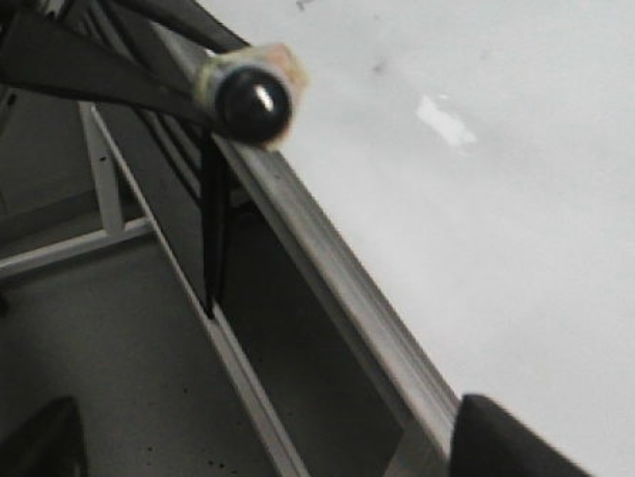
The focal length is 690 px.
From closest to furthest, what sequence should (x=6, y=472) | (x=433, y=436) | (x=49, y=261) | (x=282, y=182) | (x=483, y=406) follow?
(x=6, y=472) < (x=483, y=406) < (x=433, y=436) < (x=282, y=182) < (x=49, y=261)

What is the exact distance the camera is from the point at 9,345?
4.146 ft

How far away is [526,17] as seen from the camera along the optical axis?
0.30m

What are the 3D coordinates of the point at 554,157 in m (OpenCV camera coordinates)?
(0.093, -0.032, 0.284)

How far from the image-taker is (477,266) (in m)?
0.29

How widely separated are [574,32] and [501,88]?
34mm

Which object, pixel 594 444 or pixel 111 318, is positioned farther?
pixel 111 318

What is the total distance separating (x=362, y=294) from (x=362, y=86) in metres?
0.10

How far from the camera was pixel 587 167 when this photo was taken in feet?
0.91

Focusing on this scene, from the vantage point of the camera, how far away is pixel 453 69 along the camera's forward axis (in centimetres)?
31.9

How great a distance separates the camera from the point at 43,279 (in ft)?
4.42

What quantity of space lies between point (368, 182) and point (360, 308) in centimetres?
6.0

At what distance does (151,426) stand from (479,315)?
1.00 meters

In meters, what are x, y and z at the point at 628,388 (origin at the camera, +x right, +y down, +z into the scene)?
(0.108, 0.052, 0.250)

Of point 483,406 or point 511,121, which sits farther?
point 511,121

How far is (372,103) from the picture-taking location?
342 millimetres

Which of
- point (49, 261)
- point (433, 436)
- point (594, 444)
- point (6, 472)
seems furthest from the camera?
point (49, 261)

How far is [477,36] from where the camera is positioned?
1.035ft

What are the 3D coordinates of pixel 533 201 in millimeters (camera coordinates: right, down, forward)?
(86, -15, 285)

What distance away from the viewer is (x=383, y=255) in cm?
32.0

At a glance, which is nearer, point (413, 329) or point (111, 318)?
point (413, 329)

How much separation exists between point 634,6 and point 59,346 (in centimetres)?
119.5

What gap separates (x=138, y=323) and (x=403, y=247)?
106.8 centimetres
